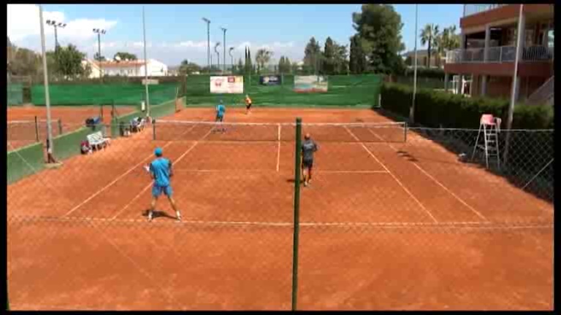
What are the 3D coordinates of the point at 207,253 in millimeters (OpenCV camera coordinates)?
(-1349, 1766, 9336)

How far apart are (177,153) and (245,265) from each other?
12.9 meters

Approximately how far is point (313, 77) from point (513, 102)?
30111 mm

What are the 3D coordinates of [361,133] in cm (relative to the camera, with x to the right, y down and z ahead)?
(450, -136, 2833)

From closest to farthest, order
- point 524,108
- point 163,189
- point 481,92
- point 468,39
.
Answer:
1. point 163,189
2. point 524,108
3. point 481,92
4. point 468,39

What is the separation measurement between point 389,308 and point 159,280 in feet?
11.8

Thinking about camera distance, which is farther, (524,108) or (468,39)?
(468,39)

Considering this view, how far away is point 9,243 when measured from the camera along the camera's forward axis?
9.95 metres

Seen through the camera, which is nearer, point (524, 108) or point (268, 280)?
point (268, 280)

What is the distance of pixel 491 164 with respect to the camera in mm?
18422

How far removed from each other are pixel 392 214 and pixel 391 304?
503cm

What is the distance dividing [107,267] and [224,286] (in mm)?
2179

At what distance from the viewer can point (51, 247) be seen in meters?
9.63

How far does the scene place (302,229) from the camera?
35.5 feet

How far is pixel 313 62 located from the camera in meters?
76.6

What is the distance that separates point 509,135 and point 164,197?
39.3ft

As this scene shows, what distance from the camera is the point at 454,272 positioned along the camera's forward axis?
848cm

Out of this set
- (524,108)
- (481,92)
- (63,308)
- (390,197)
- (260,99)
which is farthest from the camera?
(260,99)

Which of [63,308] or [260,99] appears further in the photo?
[260,99]

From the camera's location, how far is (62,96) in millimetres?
46469

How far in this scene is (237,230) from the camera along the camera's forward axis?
10805 mm

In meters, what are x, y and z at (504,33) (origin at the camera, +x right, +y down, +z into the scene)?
(14.68, -8.17, 33.31)

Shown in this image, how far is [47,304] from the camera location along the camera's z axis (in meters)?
7.29
